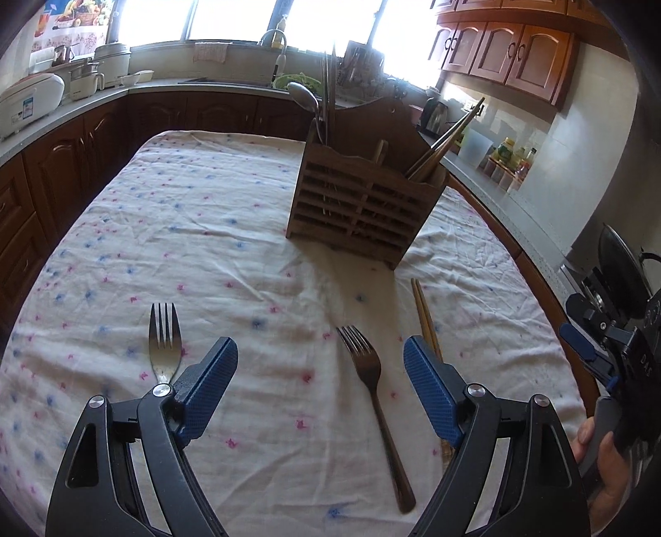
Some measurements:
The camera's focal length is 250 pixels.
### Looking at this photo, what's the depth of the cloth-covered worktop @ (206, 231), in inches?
10.3 inches

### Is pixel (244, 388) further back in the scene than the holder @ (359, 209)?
no

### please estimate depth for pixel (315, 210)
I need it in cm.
27.2 centimeters

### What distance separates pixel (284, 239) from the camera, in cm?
29.4 centimeters

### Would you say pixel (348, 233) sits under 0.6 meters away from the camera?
yes

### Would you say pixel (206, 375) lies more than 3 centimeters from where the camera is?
yes

